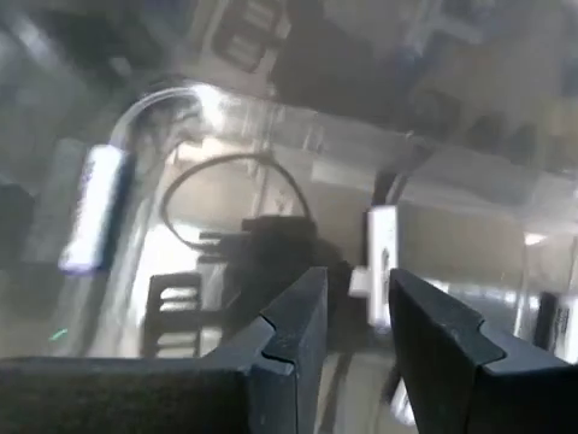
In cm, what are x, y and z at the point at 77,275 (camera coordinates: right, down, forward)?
(-8.1, 2.3, 15.7)

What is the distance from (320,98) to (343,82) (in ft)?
0.042

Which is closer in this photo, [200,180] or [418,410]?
[418,410]

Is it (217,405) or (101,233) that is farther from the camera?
(101,233)

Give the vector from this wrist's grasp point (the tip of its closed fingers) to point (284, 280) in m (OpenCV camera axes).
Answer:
(-0.021, 0.006, 0.052)

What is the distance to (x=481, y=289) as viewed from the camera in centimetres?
16.8

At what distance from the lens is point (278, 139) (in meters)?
0.169

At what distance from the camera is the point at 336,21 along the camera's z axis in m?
0.173

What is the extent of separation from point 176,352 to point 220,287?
0.030 meters

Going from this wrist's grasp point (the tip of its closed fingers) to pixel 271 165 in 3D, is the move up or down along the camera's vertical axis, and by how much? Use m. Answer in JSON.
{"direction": "up", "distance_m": 0.042}

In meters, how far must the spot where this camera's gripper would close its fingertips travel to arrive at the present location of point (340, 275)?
0.055

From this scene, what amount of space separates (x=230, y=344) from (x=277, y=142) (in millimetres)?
116

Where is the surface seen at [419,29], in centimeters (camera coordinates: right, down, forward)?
(6.1, -8.7, 17.5)

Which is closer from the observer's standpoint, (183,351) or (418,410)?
(418,410)

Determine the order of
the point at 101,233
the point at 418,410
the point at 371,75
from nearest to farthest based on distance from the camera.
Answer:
the point at 418,410
the point at 101,233
the point at 371,75

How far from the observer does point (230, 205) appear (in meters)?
0.163

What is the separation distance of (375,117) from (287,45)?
0.164 ft

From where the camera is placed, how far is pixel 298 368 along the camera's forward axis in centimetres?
6.1

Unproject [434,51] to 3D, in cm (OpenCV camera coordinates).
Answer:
(6.8, -7.7, 17.7)

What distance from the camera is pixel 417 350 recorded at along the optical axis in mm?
79

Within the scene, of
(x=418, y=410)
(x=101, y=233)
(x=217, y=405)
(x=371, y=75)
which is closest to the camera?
(x=217, y=405)

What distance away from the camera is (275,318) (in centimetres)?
7.4

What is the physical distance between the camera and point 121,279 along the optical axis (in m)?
0.157

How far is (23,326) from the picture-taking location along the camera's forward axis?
6.01 inches

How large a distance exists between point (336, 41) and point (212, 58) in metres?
0.055

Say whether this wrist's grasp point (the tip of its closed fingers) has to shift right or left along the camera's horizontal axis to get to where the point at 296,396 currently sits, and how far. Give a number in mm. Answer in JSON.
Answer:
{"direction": "left", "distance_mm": 18}

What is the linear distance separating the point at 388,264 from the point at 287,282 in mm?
44
